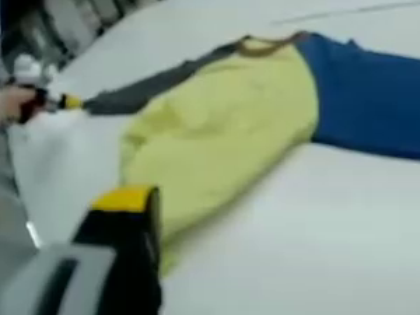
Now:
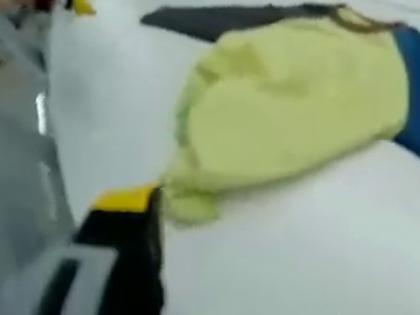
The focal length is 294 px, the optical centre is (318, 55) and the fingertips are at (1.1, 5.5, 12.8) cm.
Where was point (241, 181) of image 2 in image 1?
[182, 225]
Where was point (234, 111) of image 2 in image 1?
[162, 165]
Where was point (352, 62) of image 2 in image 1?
[261, 85]
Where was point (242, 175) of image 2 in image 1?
[180, 217]
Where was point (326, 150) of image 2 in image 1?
[251, 172]
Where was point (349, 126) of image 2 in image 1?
[266, 144]
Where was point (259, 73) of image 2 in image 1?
[178, 125]
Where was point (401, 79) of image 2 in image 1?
[308, 83]
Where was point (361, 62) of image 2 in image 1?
[269, 82]
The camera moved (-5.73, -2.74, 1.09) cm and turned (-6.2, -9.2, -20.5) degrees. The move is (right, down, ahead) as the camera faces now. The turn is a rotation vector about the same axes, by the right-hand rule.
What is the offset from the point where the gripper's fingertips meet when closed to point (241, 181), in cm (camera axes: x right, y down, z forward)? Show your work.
In image 1: (182, 225)
Lens distortion: too large to triangulate
Estimated depth ≈ 21.9 cm
Right of the camera ≈ -6.3 cm
Down from the camera ≈ 10.3 cm
From the fingertips = (right, down, depth) - fingertips = (-6.3, 10.3, 21.9) - (1.1, 5.5, 12.8) = (-7.4, 4.8, 9.1) cm
Would the fingertips close on that exact spot? no
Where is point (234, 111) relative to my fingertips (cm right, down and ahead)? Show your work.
In image 1: (162, 165)
Lens distortion: too large to triangulate
Estimated depth ≈ 27.6 cm
Right of the camera ≈ -8.2 cm
Down from the camera ≈ 5.5 cm
From the fingertips = (right, down, depth) - fingertips = (-8.2, 5.5, 27.6) - (1.1, 5.5, 12.8) = (-9.3, 0.0, 14.8) cm
Would the fingertips close on that exact spot? no
